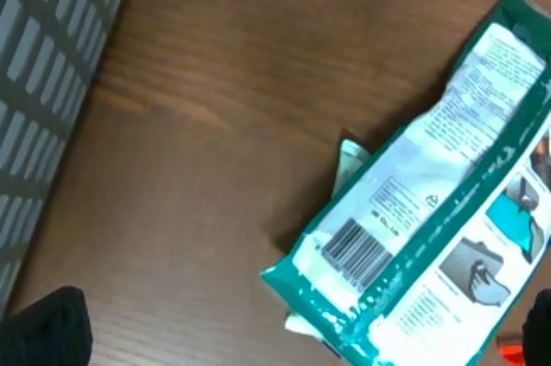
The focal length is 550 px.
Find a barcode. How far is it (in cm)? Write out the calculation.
Pixel: (354, 252)
Edges: (335, 234), (376, 275)
Apparent size = √((376 − 335)² + (275 − 234)²) = 58 px
Real size ≈ 3.6 cm
Depth = focal length × real size / apparent size = 550 × 3.6 / 58 = 34.1 cm
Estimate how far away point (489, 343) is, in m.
0.38
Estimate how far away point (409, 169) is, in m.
0.35
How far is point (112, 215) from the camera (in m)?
0.37
